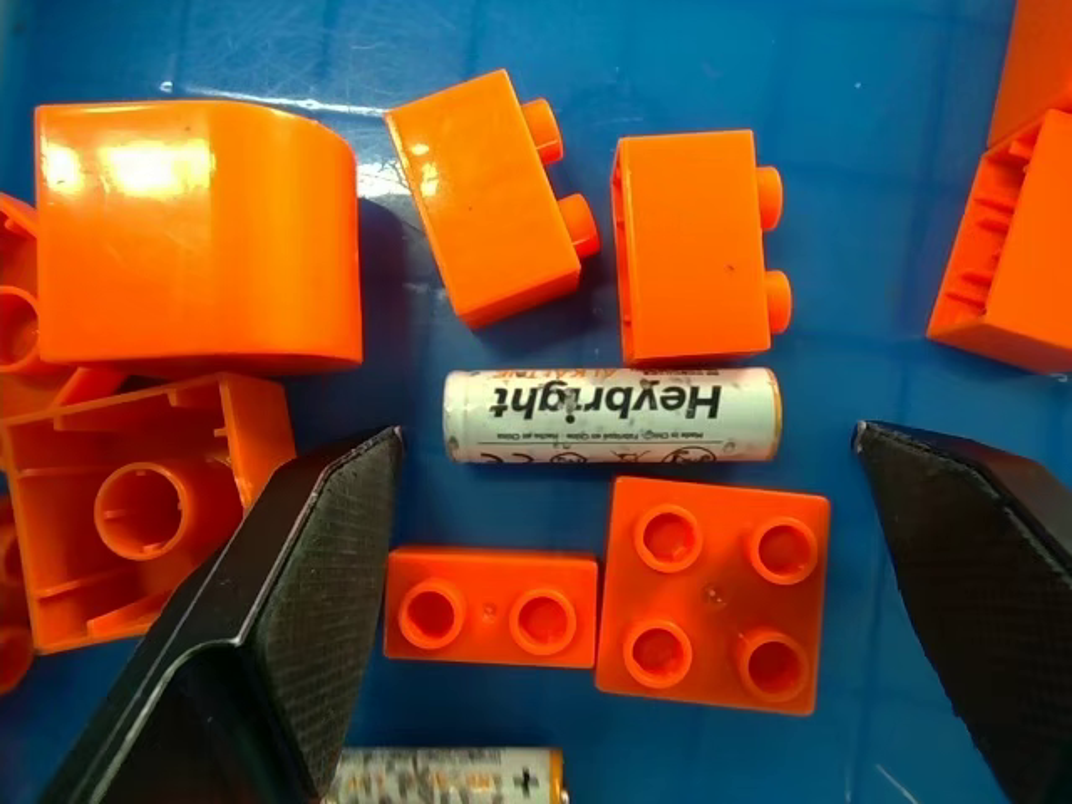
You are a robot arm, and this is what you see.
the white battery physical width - 14 mm
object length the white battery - 49 mm
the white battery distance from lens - 96 mm
